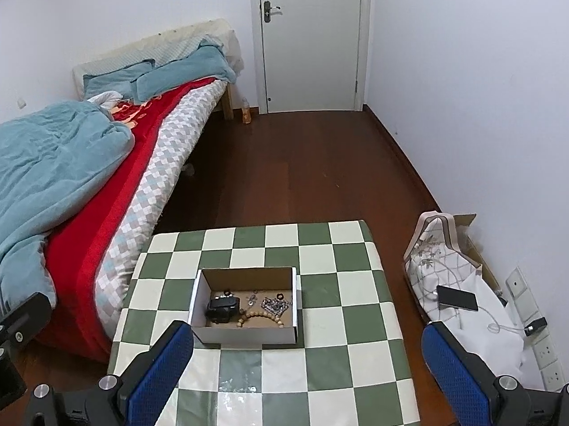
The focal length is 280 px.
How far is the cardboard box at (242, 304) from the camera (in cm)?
50.3
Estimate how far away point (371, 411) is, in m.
0.375
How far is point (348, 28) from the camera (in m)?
1.674
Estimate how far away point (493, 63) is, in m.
0.653
